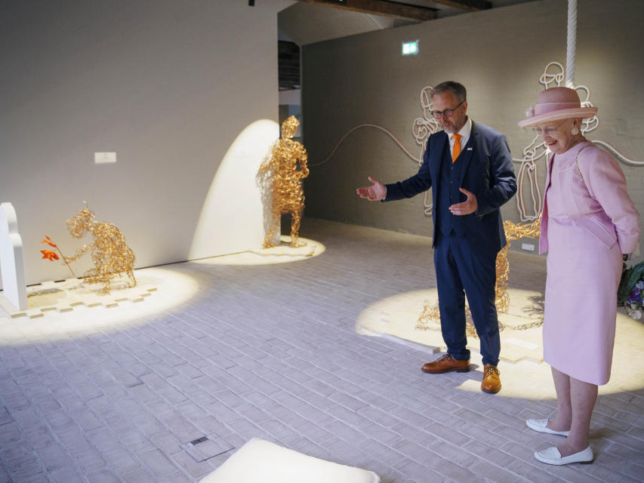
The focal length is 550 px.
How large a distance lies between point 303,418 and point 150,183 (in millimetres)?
4384

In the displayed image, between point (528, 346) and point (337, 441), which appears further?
point (528, 346)

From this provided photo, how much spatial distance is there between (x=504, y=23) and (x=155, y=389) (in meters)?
6.41

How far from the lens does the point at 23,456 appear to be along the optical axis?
282 cm

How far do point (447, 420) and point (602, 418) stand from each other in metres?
0.87

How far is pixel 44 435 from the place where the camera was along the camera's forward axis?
118 inches

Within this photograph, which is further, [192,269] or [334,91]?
[334,91]

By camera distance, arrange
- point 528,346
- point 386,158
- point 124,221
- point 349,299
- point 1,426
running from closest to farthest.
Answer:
point 1,426, point 528,346, point 349,299, point 124,221, point 386,158

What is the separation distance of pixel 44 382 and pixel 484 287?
287cm

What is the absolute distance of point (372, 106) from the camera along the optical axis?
30.5 ft

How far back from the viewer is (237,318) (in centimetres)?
484

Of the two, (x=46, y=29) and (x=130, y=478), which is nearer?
(x=130, y=478)

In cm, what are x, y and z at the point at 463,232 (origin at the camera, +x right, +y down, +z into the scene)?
(83, -6, 322)

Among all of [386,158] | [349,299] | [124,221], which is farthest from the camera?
[386,158]

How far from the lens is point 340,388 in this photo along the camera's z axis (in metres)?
3.50

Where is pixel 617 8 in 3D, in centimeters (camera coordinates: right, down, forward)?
(336, -264, 617)

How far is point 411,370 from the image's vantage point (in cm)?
375

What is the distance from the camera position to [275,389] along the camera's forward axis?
349 centimetres

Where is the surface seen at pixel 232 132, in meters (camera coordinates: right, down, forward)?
(-1.17, -1.43, 7.24)

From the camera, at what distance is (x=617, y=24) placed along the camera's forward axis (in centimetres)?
618

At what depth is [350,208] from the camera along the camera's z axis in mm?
10013

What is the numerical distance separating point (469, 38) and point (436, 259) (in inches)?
213

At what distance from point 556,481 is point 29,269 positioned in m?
5.49
